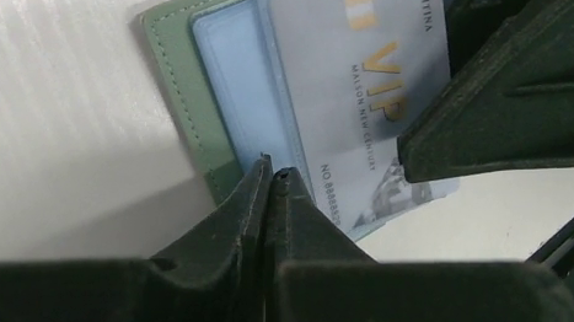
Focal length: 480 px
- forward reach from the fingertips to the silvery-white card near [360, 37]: 33 mm
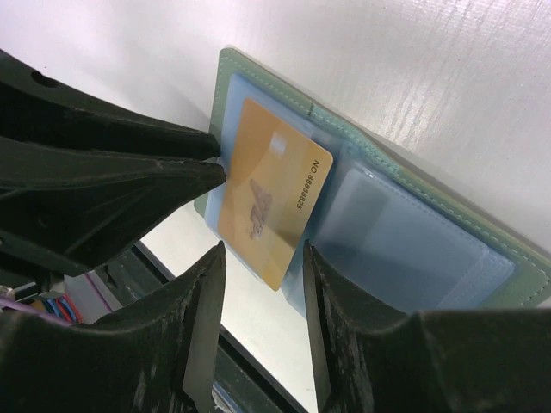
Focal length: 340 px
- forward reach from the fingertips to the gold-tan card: 29 mm
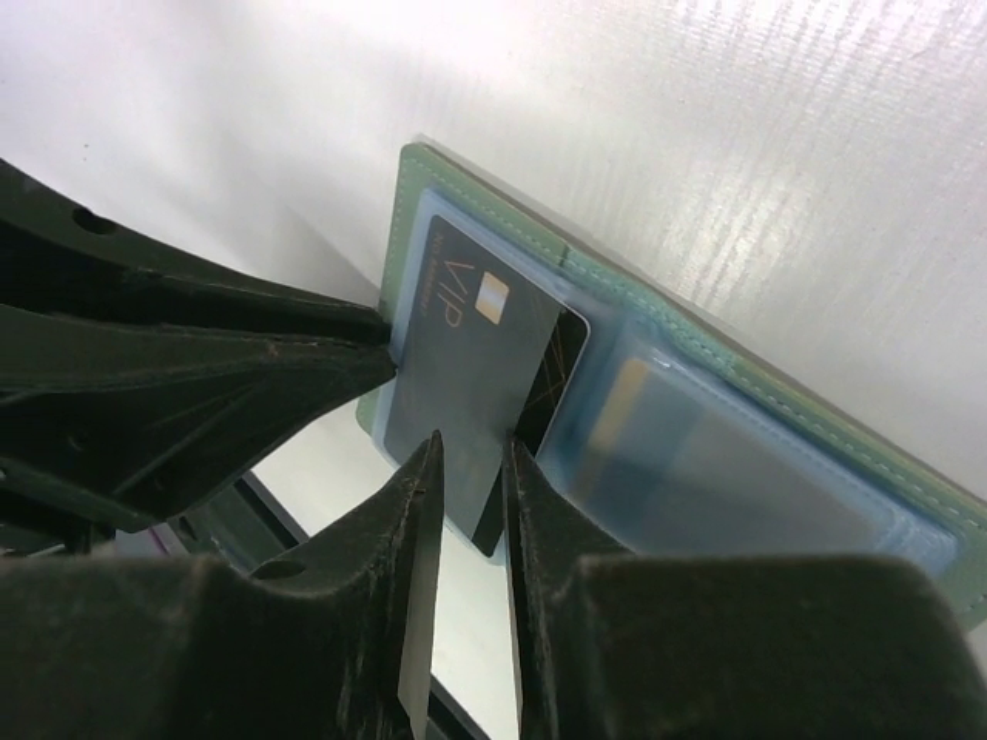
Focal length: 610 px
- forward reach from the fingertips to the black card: 23 mm
